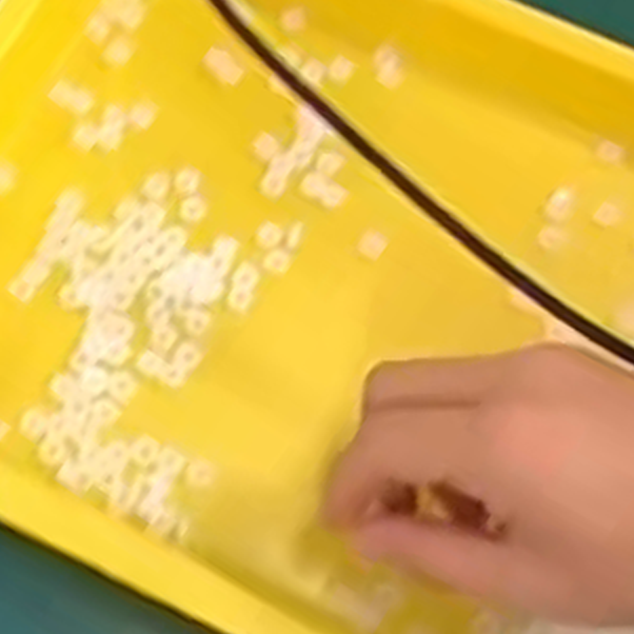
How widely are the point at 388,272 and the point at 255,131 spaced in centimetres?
7.5

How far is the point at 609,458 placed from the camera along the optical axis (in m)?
0.366

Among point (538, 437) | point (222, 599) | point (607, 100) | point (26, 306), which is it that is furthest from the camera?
point (607, 100)

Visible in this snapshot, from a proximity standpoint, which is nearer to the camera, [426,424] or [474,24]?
[426,424]

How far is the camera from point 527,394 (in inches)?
14.51

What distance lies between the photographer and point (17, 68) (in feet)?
1.622

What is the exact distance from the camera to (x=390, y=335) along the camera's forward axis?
48.3 cm

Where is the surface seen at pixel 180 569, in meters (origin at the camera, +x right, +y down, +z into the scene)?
(-0.042, 0.078, 0.412)

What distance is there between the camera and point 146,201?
48.7 cm

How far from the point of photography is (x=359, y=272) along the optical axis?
19.35 inches

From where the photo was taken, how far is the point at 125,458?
448 millimetres

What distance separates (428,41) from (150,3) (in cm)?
11.1

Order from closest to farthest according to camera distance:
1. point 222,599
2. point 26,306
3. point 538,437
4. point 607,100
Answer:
point 538,437, point 222,599, point 26,306, point 607,100

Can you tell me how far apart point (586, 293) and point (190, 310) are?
14.8 cm

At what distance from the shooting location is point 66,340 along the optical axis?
461 mm

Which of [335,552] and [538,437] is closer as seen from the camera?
[538,437]

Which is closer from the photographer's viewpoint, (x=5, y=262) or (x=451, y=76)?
(x=5, y=262)

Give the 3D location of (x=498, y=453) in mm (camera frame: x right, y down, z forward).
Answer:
(49, 37, 363)

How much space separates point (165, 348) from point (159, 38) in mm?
130

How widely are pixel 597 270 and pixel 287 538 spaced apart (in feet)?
0.509

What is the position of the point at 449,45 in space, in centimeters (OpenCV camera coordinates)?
(5.2, -10.7, 51.6)

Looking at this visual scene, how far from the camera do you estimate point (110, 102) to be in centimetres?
50.2

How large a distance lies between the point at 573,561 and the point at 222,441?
0.138 meters
